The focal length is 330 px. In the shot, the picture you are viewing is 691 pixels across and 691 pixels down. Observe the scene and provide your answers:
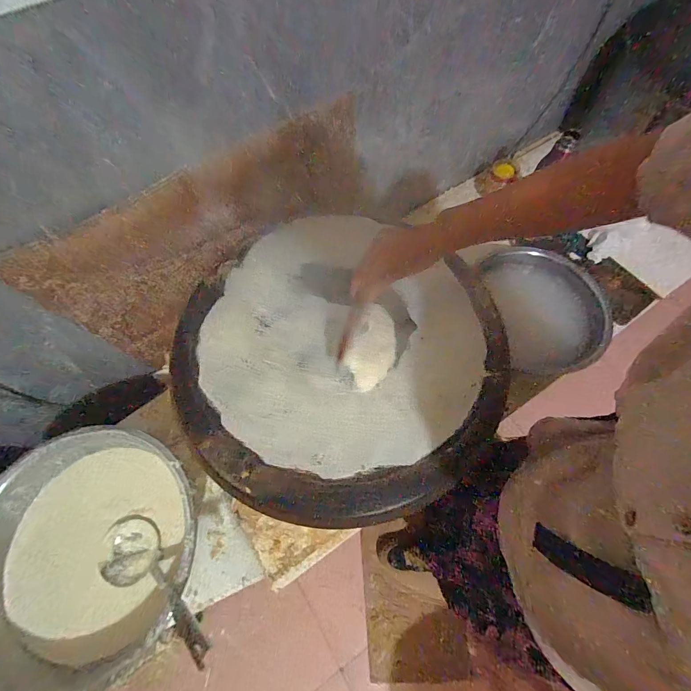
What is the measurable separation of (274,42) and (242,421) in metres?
0.531

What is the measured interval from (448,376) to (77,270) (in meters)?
0.642

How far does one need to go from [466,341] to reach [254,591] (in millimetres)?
590

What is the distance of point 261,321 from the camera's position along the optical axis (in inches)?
21.03

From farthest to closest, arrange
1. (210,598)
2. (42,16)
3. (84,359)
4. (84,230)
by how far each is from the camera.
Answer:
(84,359) > (210,598) > (84,230) > (42,16)

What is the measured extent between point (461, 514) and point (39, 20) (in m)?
0.727

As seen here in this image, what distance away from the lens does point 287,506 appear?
0.432 m

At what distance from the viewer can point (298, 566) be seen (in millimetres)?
629

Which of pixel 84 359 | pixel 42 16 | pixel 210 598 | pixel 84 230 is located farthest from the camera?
pixel 84 359

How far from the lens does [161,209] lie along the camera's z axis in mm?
550

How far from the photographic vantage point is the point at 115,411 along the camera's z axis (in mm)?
800

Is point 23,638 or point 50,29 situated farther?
point 23,638

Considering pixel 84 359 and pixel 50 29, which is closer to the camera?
pixel 50 29

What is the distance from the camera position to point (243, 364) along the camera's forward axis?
510mm

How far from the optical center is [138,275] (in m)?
0.632

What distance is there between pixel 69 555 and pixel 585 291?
3.915 ft

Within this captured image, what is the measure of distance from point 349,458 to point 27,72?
22.94 inches

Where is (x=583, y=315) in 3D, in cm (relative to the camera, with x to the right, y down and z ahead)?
(57.5, -7.1, 79.6)

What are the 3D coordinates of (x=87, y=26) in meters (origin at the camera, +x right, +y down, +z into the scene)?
(-0.283, -0.348, 0.361)

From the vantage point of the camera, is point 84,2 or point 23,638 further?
point 23,638

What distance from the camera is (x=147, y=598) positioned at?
0.558 metres

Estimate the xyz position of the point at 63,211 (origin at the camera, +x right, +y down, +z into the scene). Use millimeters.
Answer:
(-418, -198, 488)

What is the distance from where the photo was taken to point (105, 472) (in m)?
0.640
